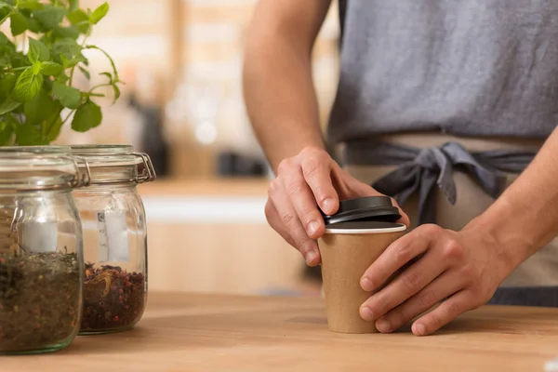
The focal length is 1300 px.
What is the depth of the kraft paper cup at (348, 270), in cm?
138.6
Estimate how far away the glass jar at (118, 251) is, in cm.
144.5
